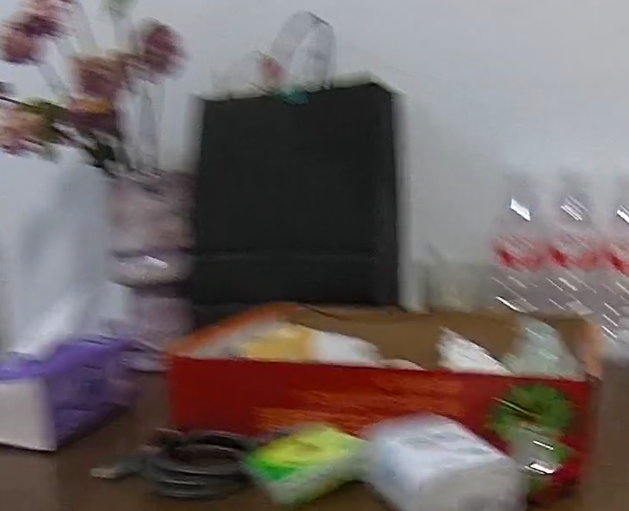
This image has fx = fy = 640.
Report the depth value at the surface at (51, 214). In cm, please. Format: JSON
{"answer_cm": 106.5}
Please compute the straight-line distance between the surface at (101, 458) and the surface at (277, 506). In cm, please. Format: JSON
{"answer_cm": 18.0}
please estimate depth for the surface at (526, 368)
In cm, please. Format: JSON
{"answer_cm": 52.6}
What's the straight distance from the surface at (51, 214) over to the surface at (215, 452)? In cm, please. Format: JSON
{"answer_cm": 75.6}
